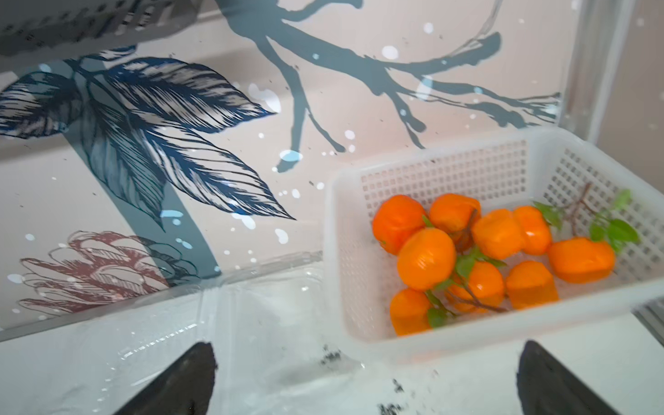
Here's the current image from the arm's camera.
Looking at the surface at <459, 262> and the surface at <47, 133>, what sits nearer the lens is the surface at <459, 262>.
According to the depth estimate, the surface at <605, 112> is 14 inches from the camera.
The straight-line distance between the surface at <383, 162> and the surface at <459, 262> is 7 inches.
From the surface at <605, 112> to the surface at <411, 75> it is 10 inches.
